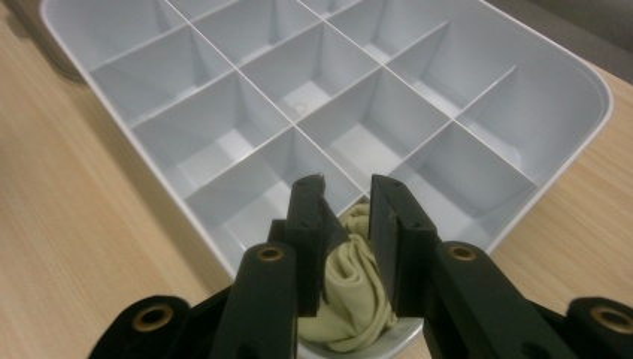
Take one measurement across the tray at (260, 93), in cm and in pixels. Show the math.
Physical size ≈ 24.1 cm
Edges: (129, 137), (591, 137)
Size in pixels = 591 - 129 = 462 px
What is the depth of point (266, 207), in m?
0.234
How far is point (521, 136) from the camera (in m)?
0.255
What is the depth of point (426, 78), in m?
0.288
